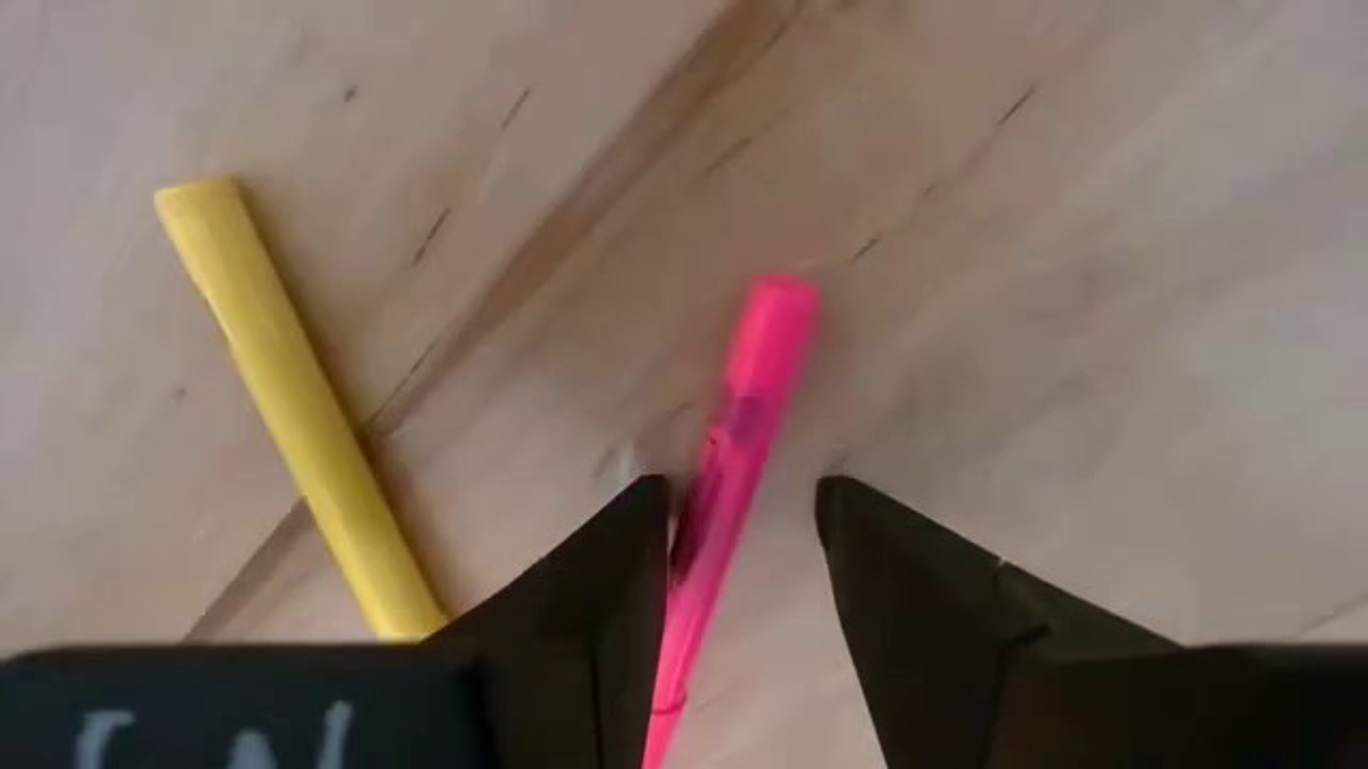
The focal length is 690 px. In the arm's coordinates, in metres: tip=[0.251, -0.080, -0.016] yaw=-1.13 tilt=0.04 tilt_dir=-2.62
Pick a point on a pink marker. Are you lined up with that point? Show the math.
Pink marker: pixel (753, 385)
Where the gripper would land: (753, 511)
Gap right in the image ≈ -0.002 m
Gap up in the image ≈ 0.024 m
Image right, in the arm's axes = (cos(yaw), sin(yaw)) = (cos(-1.13), sin(-1.13)) = (0.427, -0.904)
Image up, in the arm's axes = (-sin(yaw), cos(yaw)) = (0.904, 0.427)
Move = gap right × image right + gap up × image up = -0.002 × (0.427, -0.904) + 0.024 × (0.904, 0.427) = (0.021, 0.012) m
New position = tip + move = (0.251, -0.080) + (0.021, 0.012) = (0.272, -0.068) m
Length of the move = √(0.021² + 0.012²) = 0.024 m
Lined up (within 0.02 m)? 0.024 ≥ 0.02, so no
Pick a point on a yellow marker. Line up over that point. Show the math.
Yellow marker: pixel (289, 396)
Where the gripper would land: (753, 511)
Gap right in the image ≈ -0.064 m
Gap up in the image ≈ 0.024 m
Image right, in the arm's axes = (cos(yaw), sin(yaw)) = (cos(-1.13), sin(-1.13)) = (0.427, -0.904)
Image up, in the arm's axes = (-sin(yaw), cos(yaw)) = (0.904, 0.427)
Move = gap right × image right + gap up × image up = -0.064 × (0.427, -0.904) + 0.024 × (0.904, 0.427) = (-0.006, 0.068) m
New position = tip + move = (0.251, -0.080) + (-0.006, 0.068) = (0.245, -0.012) m
Length of the move = √((-0.006)² + 0.068²) = 0.068 m
Lined up to begin with (within 0.02 m)? 0.068 ≥ 0.02, so no
